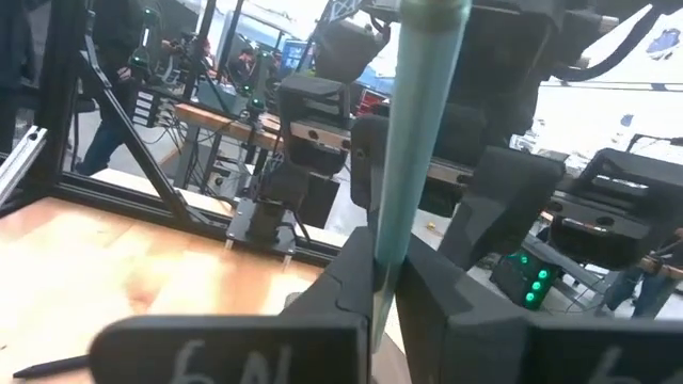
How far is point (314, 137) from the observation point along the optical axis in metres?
0.194

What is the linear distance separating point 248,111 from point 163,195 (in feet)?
4.433

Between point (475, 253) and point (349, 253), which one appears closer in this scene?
point (349, 253)

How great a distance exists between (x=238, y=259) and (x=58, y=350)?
0.928 ft

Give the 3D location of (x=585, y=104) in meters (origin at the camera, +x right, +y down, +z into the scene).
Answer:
(2.803, -1.001, 3.931)

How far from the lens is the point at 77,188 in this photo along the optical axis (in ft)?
1.859

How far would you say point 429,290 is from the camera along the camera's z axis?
66 mm

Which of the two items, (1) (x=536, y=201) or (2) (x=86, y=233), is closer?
(1) (x=536, y=201)

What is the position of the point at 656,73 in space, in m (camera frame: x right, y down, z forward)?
(3.298, -1.234, 3.580)

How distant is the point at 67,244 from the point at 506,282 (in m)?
3.582

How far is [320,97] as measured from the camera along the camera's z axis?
0.174 metres

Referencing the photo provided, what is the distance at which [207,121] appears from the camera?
1698mm

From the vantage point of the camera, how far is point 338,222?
10.680ft

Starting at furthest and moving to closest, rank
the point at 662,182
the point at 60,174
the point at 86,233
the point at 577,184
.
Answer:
the point at 60,174 → the point at 86,233 → the point at 577,184 → the point at 662,182

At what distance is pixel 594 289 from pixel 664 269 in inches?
20.05

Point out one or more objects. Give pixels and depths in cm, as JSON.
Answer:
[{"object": "light blue stick", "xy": [386, 251], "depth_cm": 8.1}]

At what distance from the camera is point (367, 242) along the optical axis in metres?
0.091

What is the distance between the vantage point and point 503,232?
15.4 cm
